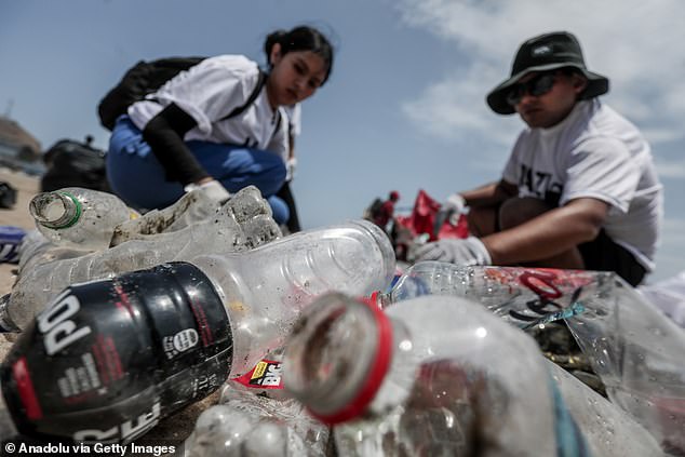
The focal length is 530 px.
[request] In the real world, how long is the black sunglasses? In m, please. Reply in plain English.
[reply] I make the black sunglasses about 0.18 metres.
[request] Tell me if the dark bucket hat at [545, 62] would slide into a 0.5 metres opening without touching the sides.
[reply] Yes
[request] I want to know how far the dark bucket hat at [545, 62] is from the camera. In m, please. Reply in plain English.
[reply] It's roughly 1.78 metres from the lens.
[request] The black sunglasses — depth? In m, please. Reply in plain English.
[reply] Approximately 1.81 metres.
